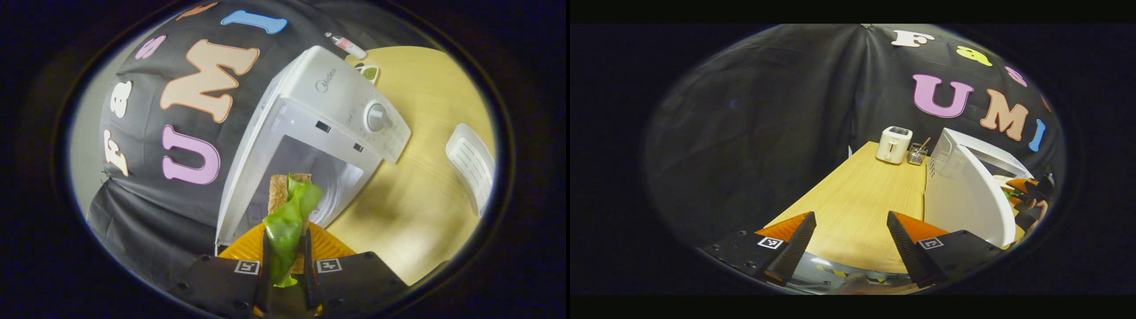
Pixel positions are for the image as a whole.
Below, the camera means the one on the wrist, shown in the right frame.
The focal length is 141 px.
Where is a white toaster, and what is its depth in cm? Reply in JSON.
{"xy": [893, 144], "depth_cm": 54.4}
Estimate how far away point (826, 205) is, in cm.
36.1
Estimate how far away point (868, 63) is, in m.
0.577
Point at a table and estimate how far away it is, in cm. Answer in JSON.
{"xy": [862, 208], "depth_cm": 36.7}
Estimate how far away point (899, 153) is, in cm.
56.6
